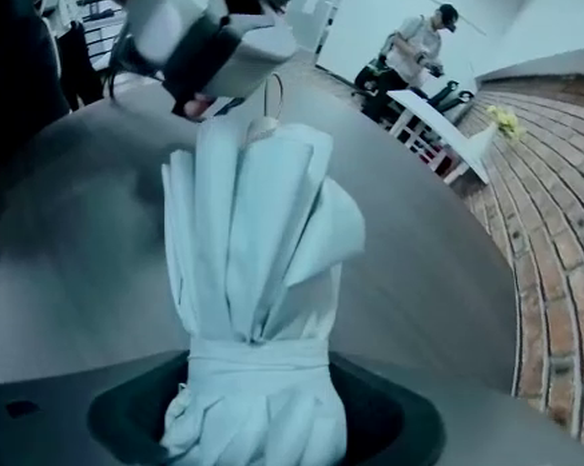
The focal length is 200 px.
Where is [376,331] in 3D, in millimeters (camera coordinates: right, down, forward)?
(79, 87, 167)

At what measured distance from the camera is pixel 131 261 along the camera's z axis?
0.13 meters

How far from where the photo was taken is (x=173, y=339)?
4.38 inches

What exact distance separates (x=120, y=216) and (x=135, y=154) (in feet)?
0.29

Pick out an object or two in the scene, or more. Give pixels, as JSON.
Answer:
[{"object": "umbrella", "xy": [253, 267]}]

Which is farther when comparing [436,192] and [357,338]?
[436,192]

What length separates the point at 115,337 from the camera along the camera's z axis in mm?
96

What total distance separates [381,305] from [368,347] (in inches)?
1.78

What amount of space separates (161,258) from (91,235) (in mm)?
71

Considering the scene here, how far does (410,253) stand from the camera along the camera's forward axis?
23.9 cm

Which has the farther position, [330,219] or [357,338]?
[357,338]

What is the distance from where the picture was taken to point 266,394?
2.29 inches

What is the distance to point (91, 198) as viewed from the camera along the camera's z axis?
138 millimetres

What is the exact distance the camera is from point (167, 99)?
0.840 feet

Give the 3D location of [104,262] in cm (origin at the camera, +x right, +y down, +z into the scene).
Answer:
(-14.5, 2.0, 11.7)

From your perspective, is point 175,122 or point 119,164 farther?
point 175,122

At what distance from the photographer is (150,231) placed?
144 millimetres

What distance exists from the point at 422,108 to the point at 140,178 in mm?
1291
